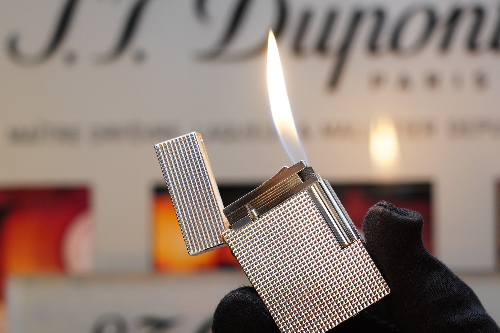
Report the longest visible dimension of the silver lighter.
approx. 8.0 centimetres
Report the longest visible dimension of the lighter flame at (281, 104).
approx. 4.1 centimetres
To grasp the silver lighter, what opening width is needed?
approx. 3.7 centimetres
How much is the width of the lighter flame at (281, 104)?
approx. 0.6 centimetres
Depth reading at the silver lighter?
approx. 24.0 centimetres
